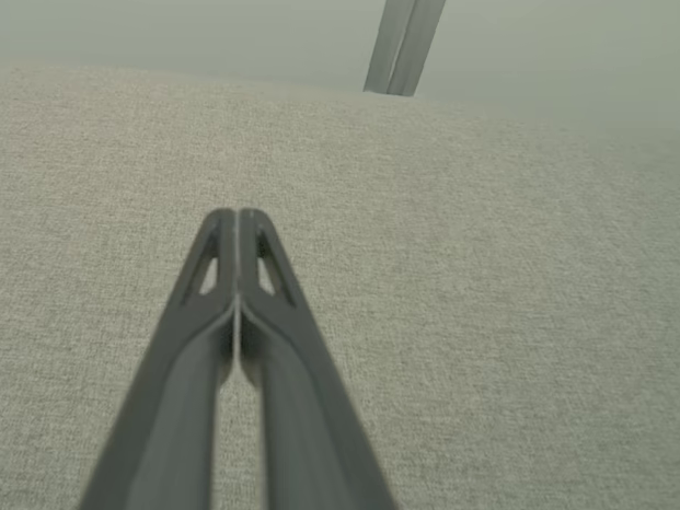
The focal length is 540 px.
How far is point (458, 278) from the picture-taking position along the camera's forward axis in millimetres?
289

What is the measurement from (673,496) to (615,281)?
114 millimetres

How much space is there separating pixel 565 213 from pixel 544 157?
7.5 cm

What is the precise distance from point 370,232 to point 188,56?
20.98 inches

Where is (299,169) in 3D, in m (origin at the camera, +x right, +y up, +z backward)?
(-0.024, 0.054, -0.332)

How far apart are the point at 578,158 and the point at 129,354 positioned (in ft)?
1.152

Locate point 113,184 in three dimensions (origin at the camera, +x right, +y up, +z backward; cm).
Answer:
(-12.8, 4.0, -28.6)

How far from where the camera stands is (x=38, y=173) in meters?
0.280

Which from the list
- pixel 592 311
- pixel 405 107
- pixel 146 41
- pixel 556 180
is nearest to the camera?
pixel 592 311

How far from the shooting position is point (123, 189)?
0.283 m

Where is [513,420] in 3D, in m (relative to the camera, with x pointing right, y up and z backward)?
(0.067, -0.065, -0.237)

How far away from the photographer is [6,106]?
1.086 feet

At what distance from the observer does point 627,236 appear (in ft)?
1.148

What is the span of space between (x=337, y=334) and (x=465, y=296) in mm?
72

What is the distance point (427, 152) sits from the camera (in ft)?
1.262

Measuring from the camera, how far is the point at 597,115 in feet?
2.826

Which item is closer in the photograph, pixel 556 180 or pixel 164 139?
pixel 164 139

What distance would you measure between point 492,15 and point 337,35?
20.3cm

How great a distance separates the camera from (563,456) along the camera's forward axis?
0.762 feet

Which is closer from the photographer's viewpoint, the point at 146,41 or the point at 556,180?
the point at 556,180

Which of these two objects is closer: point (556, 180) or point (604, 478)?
point (604, 478)

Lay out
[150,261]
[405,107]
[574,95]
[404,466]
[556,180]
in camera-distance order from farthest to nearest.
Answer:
[574,95] > [405,107] > [556,180] > [150,261] > [404,466]

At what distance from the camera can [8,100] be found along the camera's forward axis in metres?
0.340
